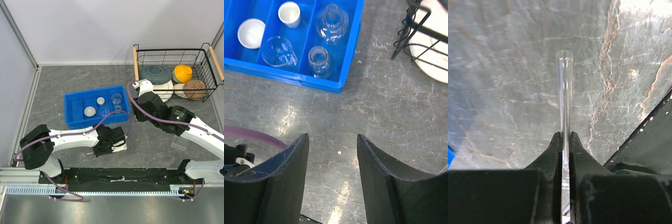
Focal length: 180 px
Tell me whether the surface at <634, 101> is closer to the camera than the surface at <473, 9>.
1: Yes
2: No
2
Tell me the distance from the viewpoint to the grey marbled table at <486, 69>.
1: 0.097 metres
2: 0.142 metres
2
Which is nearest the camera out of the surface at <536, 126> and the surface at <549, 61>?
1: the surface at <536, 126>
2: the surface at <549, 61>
2
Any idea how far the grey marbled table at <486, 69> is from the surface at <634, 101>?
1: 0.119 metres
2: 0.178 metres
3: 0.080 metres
1
